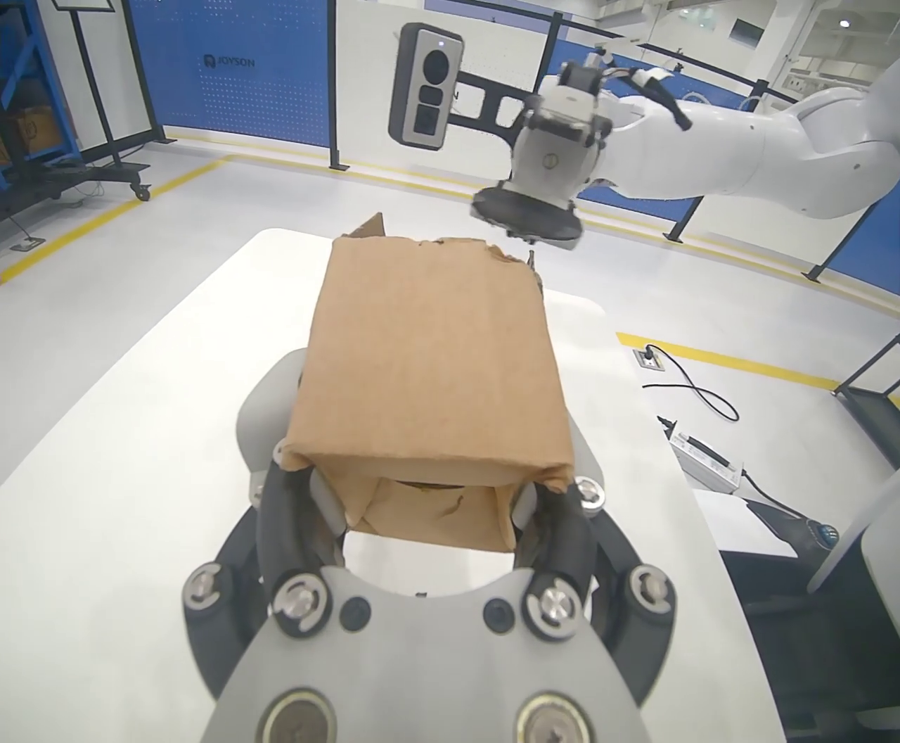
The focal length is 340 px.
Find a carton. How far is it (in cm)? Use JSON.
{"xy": [429, 350], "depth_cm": 9.2}
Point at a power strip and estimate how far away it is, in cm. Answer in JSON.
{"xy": [704, 459], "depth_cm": 108.6}
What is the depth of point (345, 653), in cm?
5.2
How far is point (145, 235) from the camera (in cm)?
161.1
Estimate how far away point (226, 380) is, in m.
0.33
